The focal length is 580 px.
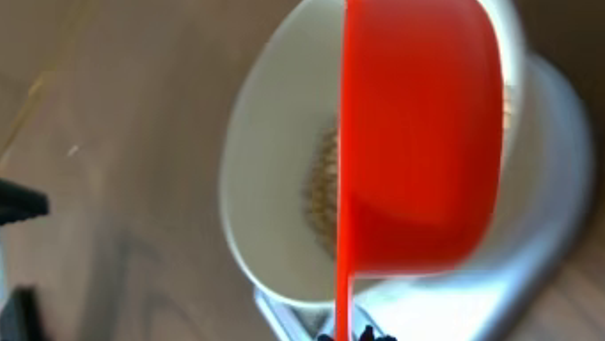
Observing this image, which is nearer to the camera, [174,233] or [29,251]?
[174,233]

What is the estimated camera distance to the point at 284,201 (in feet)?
1.039

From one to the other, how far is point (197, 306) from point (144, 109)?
27.1cm

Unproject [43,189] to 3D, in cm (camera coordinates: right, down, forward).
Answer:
(-35.6, 2.6, 81.3)

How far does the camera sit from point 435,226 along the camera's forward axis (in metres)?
0.101

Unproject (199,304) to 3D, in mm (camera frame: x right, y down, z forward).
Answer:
(-83, 109, 468)

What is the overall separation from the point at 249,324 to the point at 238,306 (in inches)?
0.78

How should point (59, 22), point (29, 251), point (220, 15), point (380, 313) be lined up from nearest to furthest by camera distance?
point (380, 313)
point (220, 15)
point (29, 251)
point (59, 22)

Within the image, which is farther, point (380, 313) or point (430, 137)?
point (380, 313)

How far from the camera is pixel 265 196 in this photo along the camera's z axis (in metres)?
0.313

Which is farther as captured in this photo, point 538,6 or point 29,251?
point 29,251

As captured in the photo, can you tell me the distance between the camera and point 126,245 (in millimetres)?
589

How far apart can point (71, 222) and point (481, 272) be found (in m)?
0.572

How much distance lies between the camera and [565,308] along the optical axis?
0.850 ft

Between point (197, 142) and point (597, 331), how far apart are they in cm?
38.9

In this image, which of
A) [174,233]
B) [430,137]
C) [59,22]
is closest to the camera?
[430,137]

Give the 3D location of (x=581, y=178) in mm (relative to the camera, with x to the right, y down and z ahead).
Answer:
(129, 4, 258)

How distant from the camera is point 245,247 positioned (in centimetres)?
28.2

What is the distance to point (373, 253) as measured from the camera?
0.102 metres

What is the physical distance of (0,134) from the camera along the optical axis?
3.249 ft

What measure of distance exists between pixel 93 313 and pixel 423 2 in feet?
1.870

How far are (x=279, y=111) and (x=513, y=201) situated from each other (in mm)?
143

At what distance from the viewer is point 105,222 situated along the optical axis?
63.8 cm
